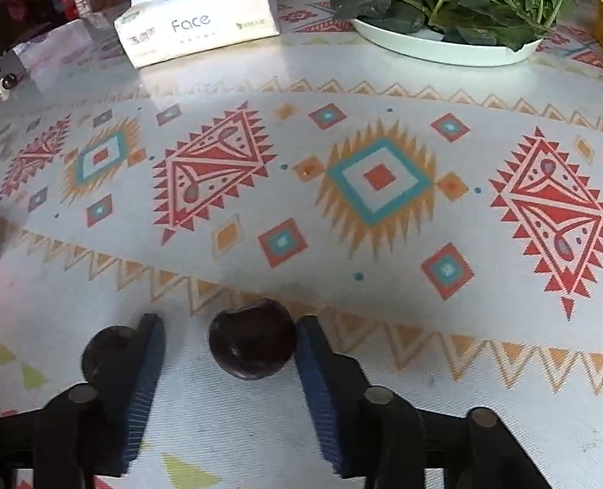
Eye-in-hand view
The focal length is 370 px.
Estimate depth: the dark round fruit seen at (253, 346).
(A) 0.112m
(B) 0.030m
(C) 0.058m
A
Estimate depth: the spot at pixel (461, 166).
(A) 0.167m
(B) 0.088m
A
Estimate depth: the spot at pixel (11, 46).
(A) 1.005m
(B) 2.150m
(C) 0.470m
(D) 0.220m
B
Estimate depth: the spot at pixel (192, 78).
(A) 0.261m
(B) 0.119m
A
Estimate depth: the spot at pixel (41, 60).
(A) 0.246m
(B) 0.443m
B
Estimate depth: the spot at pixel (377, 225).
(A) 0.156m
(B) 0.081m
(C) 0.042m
A
